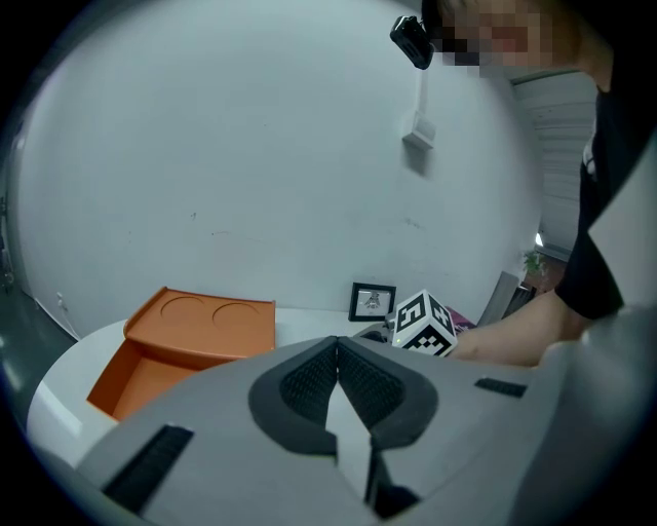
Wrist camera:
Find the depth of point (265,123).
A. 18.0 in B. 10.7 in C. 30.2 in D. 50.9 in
B

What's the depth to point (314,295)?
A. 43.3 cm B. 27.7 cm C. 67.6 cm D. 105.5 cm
A

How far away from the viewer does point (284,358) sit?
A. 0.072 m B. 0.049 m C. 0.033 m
A

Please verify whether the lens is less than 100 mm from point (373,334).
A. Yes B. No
B

